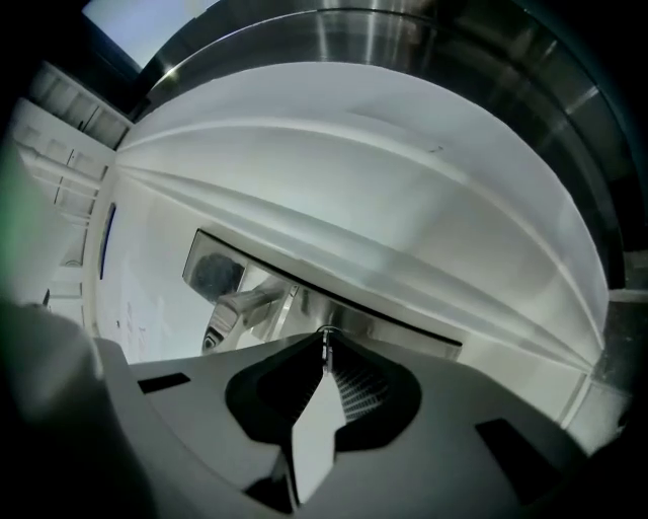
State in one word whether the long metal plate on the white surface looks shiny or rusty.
shiny
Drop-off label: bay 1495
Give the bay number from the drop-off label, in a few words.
bay 1495
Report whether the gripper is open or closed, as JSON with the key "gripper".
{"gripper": "closed"}
I want to know how far point column 427, row 234 is from the camera. A rough figure will do. Answer in a sentence.
Measured from the camera, point column 427, row 234 is 4 inches away.
the metal lock plate at column 405, row 327 further than 10 inches from cam
Yes or no?
no
Along the viewing direction, how far away is point column 392, row 318? A rough figure will do. Answer in a sentence.
The depth at point column 392, row 318 is 5 inches.
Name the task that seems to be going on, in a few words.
operating a door handle
